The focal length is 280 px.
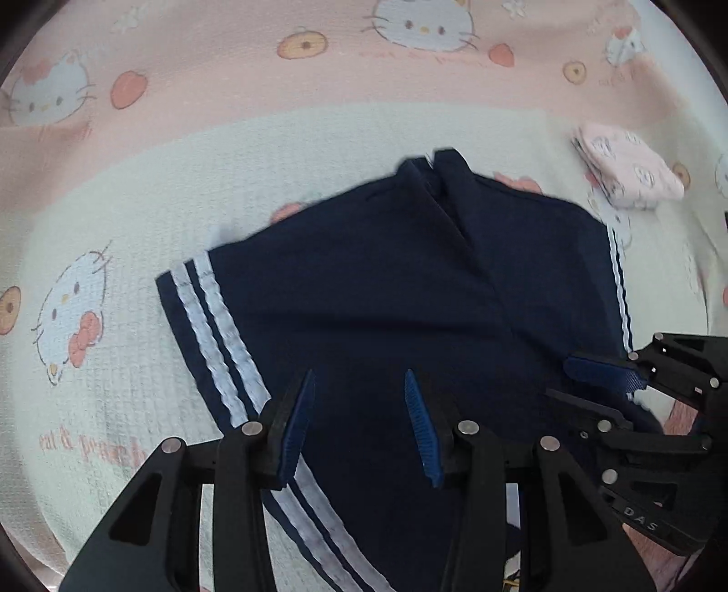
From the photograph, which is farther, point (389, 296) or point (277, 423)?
point (389, 296)

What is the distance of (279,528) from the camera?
130 mm

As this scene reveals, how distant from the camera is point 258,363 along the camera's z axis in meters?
0.155

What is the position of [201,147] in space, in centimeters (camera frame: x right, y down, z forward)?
(-16.5, -15.9, 22.0)

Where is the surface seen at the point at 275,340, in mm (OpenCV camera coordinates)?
(-52, 22, 160)

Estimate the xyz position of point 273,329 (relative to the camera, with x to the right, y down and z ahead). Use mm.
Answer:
(-53, 16, 162)

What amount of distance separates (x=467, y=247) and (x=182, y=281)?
0.199 metres

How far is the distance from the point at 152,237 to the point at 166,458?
0.672 ft

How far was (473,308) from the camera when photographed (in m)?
0.173

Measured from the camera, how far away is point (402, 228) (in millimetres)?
189

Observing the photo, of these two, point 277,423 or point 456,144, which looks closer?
point 277,423

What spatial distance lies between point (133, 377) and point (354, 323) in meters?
0.169

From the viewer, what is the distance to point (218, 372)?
15.1cm

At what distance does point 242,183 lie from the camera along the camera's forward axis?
206 mm

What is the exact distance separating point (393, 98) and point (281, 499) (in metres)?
0.386

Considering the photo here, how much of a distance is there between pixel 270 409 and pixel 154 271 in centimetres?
17.2

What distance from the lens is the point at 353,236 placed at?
0.611 feet

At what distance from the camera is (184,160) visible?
0.214 meters

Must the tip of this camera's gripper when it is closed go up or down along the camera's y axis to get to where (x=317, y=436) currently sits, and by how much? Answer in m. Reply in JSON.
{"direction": "down", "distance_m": 0.041}

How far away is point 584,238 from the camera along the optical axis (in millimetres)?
205

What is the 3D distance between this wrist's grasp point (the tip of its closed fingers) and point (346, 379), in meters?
0.029

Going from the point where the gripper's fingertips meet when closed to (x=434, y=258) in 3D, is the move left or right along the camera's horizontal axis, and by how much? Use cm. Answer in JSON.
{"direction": "right", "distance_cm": 4.9}

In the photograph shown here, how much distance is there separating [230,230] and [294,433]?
166 millimetres

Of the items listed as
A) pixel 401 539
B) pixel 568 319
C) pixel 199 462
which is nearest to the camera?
pixel 199 462

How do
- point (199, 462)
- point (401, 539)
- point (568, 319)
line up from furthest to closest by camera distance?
point (568, 319), point (401, 539), point (199, 462)

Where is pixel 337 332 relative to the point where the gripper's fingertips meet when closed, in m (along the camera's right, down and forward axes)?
(-0.014, -0.017, 0.035)
